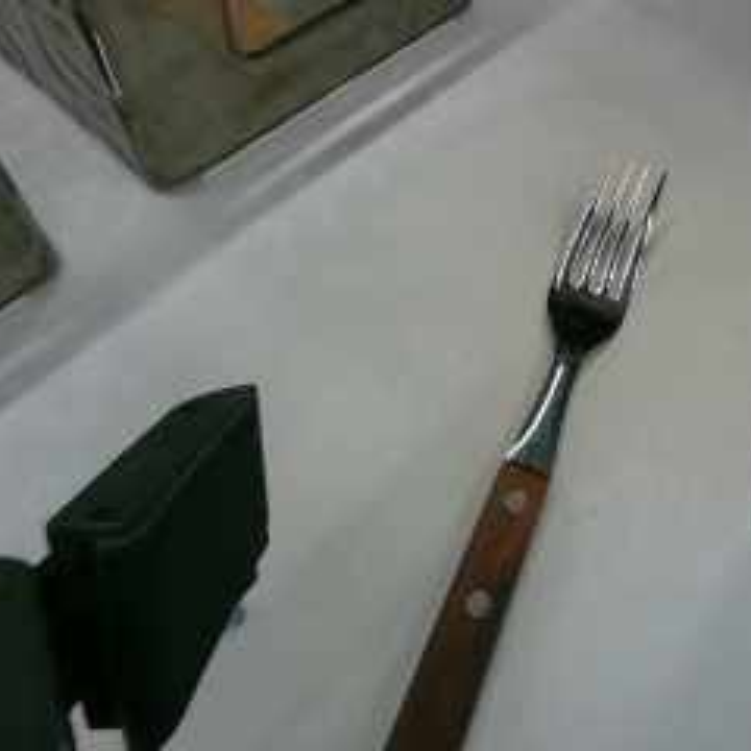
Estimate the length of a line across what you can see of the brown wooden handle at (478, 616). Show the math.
True span ≈ 1.4 cm
Endpoints: (443, 604), (498, 624)
Span in pixels = sqrt((498 - 443)^2 + (624 - 604)^2) = 59 px
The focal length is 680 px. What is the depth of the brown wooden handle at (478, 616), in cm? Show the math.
Depth = focal length * true span / span in pixels = 680 * 1.4 / 59 = 16.1 cm
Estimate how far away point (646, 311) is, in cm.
21.1
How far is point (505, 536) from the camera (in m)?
0.17
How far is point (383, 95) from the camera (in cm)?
24.1
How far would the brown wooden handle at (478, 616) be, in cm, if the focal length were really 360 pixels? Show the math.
Depth = focal length * true span / span in pixels = 360 * 1.4 / 59 = 8.5 cm
